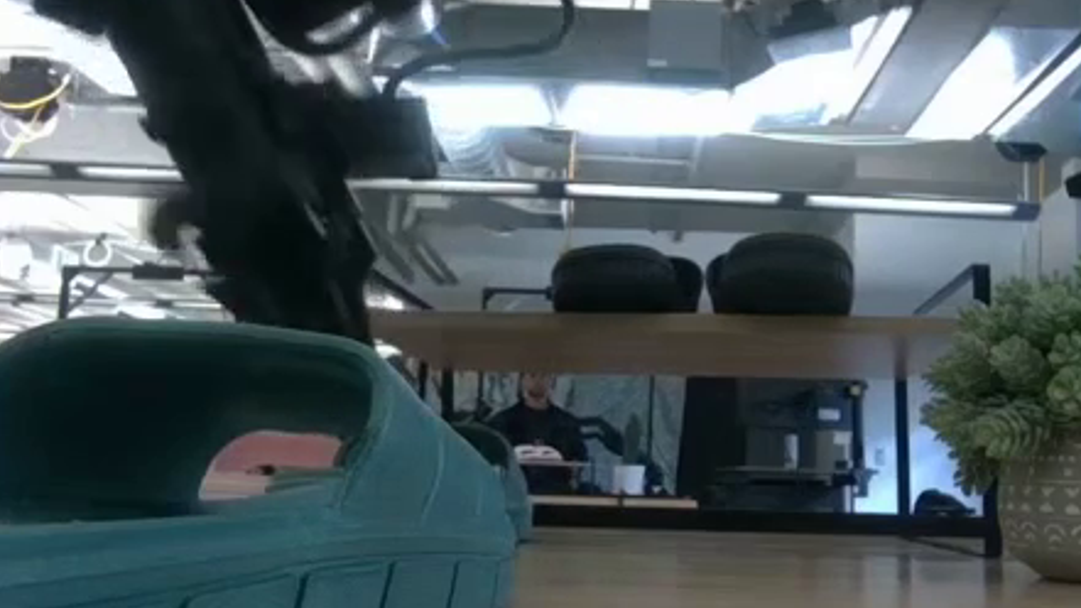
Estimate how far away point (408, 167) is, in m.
0.381
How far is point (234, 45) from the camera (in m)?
0.340
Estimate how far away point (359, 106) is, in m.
0.348
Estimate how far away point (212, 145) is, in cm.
33.5
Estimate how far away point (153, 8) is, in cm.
32.6
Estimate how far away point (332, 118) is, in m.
0.346
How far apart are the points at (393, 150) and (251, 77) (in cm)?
6.4
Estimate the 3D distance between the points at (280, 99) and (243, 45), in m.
0.030
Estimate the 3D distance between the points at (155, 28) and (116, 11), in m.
0.018
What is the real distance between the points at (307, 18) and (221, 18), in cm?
3.4
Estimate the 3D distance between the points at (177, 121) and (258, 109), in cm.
3.2
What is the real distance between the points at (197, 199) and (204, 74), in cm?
9.0
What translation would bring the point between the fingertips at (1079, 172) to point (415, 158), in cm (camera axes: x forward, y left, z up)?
-7.1, 33.4, -1.4
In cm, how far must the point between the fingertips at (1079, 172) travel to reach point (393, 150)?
35.2
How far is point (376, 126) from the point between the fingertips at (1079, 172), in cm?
35.8
